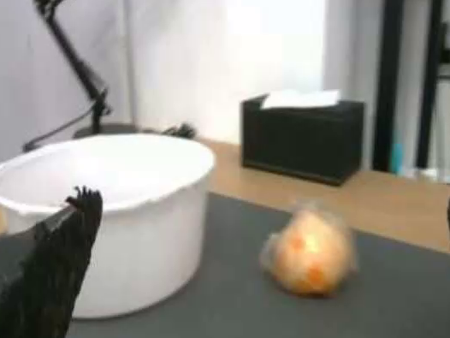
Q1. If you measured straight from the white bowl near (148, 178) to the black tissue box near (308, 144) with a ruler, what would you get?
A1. The distance is about 0.285 meters.

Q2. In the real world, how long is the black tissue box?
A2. 0.214 meters or so.

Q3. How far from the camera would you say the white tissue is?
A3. 0.746 meters.

